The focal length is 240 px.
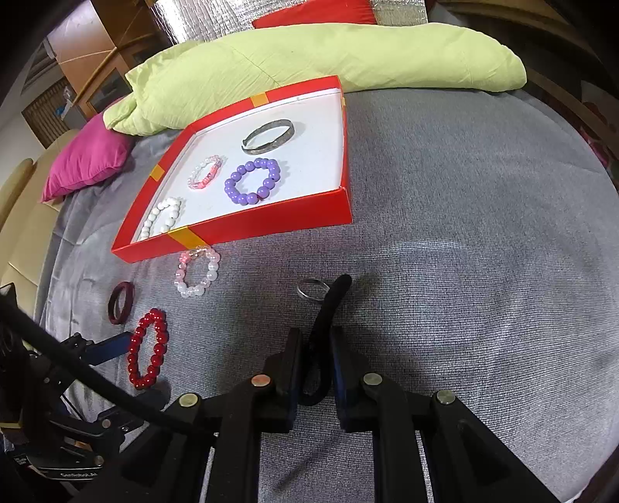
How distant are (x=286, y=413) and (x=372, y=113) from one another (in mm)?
287

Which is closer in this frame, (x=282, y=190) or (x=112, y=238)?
(x=282, y=190)

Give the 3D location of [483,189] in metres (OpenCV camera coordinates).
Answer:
(0.132, -0.064, 0.141)

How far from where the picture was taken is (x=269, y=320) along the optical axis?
0.451ft

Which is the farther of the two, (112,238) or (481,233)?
(112,238)

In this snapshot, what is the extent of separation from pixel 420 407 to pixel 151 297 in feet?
0.71

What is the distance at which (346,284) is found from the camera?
0.13 m

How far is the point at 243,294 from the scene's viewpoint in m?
0.15

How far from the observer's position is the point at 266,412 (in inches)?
2.69

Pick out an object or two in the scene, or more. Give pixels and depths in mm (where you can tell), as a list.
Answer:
- metal ring (314, 288)
- black strap (329, 310): 124 mm
- green pillow (310, 66)
- magenta cushion (87, 159)

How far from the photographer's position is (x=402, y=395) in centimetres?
6.9

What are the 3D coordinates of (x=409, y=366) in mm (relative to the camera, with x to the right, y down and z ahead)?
(47, 47, 105)

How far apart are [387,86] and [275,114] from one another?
168mm

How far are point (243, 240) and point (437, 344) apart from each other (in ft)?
0.48

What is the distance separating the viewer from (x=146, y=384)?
0.14 metres

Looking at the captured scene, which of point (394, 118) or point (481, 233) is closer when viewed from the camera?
point (481, 233)

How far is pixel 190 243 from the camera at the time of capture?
18.0 centimetres

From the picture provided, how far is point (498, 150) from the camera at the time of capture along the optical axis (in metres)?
0.16
